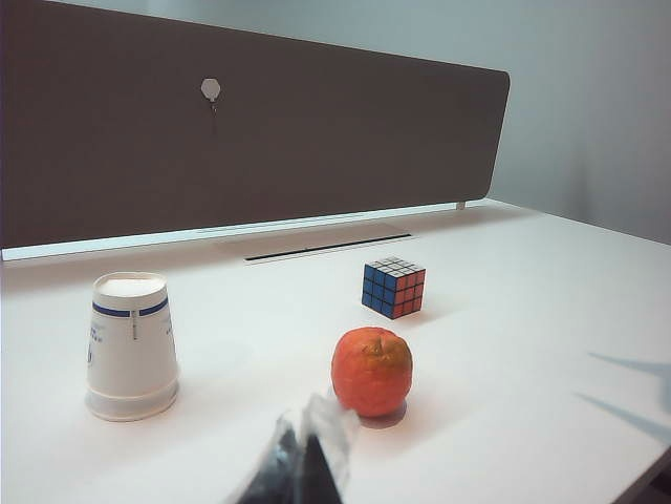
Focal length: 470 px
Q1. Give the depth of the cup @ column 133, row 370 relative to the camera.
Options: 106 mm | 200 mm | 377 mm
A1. 377 mm

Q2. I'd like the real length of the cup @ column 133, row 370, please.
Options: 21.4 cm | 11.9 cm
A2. 11.9 cm

